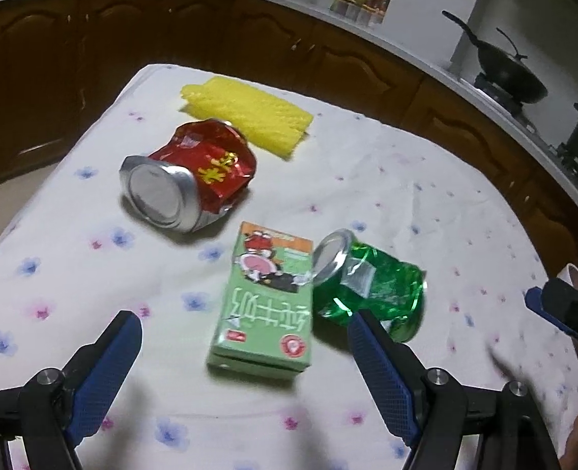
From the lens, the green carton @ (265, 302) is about 16.2 cm away.
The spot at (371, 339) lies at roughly 9.7 cm from the camera.
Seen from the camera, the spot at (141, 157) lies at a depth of 18.2 cm.
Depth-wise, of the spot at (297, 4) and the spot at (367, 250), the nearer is the spot at (367, 250).
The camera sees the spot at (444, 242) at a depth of 32.5 cm.
